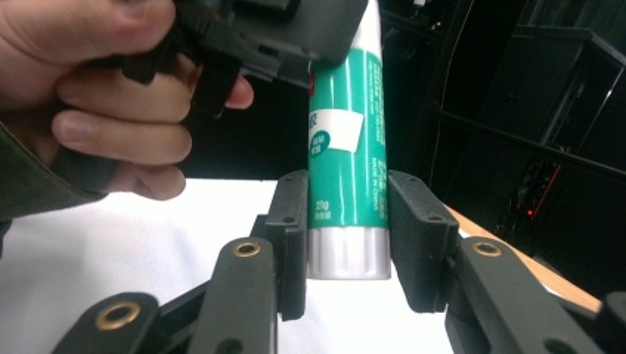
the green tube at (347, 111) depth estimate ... 0.092 m.
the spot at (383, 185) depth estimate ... 0.092 m.
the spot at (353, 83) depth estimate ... 0.096 m.
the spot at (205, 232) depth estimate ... 0.309 m.
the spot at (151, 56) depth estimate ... 0.118 m.
